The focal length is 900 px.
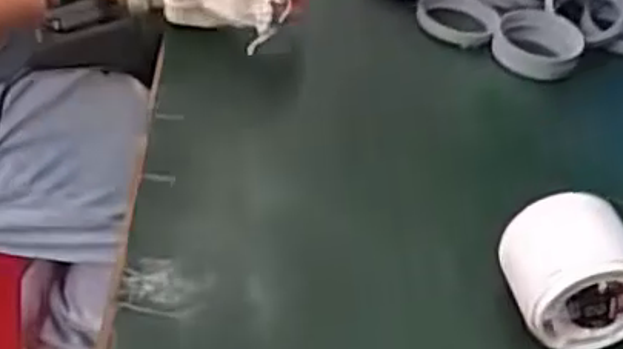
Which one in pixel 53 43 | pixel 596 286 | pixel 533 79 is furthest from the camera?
pixel 533 79

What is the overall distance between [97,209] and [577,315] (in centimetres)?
43.2

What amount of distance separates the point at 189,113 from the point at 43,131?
242 millimetres

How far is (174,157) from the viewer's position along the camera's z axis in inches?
18.67

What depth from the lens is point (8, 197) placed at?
28.50 inches

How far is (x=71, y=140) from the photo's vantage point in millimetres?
714

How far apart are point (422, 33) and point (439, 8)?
3.6 cm

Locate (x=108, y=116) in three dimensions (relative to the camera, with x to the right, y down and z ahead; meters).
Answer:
(-0.165, -0.047, 0.723)

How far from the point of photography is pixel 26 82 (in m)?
0.718

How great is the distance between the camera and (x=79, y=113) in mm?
718

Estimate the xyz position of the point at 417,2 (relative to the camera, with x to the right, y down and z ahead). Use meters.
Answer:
(0.077, -0.125, 0.651)

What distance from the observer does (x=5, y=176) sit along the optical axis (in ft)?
2.332

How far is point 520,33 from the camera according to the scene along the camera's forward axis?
635 millimetres

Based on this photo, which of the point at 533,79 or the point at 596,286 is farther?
the point at 533,79

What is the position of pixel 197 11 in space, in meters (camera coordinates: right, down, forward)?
(-0.071, -0.102, 0.559)

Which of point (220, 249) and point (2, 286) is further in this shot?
point (2, 286)

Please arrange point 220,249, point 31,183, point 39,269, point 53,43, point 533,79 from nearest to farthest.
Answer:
point 220,249, point 53,43, point 533,79, point 31,183, point 39,269

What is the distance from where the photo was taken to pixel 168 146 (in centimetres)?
47.8

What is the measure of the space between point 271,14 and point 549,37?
0.212 metres

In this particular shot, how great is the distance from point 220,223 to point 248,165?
4.1 centimetres

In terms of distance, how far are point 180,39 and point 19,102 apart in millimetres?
207

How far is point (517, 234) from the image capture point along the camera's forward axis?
0.420m
